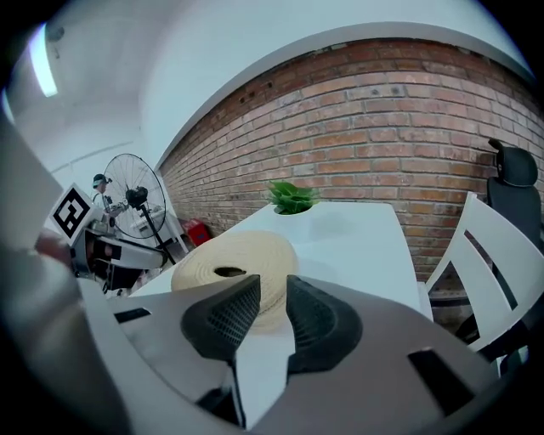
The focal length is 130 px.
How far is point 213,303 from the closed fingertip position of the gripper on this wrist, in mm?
53

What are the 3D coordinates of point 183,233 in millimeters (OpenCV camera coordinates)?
(-1947, 390, 2458)

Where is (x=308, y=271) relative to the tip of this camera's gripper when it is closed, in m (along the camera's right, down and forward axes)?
(0.084, 0.069, 0.154)

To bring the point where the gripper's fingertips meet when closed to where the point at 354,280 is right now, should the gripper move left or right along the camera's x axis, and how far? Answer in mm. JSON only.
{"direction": "right", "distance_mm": 162}

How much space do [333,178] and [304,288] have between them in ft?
1.867

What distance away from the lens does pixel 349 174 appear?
0.499m

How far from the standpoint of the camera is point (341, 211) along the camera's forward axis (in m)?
0.473

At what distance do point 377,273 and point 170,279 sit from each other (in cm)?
53.0

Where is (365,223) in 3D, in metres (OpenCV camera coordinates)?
(0.299, 0.025, 0.359)

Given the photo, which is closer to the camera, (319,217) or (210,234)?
(319,217)

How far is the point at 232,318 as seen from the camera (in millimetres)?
73

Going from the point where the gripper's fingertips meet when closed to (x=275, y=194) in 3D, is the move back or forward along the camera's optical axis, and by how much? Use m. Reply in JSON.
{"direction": "forward", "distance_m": 0.239}

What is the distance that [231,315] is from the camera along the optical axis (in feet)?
0.237

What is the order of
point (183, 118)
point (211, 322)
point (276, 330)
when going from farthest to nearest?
1. point (183, 118)
2. point (276, 330)
3. point (211, 322)

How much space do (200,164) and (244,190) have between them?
0.598 metres

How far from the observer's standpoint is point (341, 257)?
270mm

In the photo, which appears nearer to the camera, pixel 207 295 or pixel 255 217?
pixel 207 295

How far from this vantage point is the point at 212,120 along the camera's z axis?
767mm

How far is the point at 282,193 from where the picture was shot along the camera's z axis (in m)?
0.336

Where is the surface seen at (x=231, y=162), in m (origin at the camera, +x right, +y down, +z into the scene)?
(-0.289, -0.371, 0.845)

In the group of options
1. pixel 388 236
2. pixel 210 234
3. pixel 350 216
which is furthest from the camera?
pixel 210 234

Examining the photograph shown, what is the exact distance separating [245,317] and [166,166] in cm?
246.2

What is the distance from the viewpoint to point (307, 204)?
1.019 feet

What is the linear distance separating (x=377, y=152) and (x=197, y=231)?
5.651 feet

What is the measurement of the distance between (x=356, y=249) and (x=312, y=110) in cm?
57.4

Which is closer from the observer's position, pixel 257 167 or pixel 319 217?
pixel 319 217

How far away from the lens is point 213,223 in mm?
1377
